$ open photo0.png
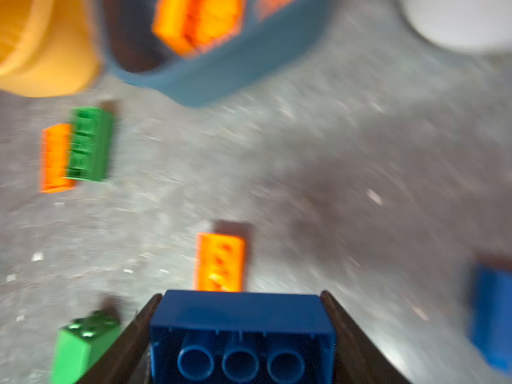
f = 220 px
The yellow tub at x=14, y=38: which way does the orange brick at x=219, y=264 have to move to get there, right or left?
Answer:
left
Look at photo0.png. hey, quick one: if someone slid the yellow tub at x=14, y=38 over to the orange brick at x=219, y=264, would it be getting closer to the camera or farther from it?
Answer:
closer
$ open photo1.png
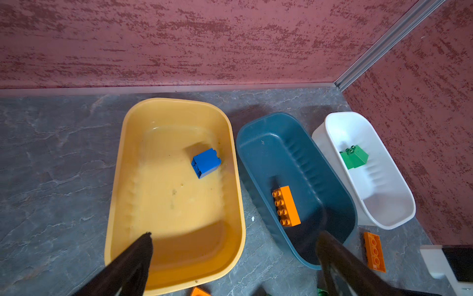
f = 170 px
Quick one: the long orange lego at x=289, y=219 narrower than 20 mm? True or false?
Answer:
false
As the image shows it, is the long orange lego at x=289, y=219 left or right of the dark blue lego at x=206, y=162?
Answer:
right
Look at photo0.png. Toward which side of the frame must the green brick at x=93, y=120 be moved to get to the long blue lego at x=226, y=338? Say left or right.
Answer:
right
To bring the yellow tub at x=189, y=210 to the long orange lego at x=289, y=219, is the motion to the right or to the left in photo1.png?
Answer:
right
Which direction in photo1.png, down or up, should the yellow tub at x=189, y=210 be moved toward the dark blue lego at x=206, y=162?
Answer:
up
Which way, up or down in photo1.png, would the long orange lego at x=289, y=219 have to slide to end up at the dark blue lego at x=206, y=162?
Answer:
up
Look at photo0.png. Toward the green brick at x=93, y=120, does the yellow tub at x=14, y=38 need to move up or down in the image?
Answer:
down
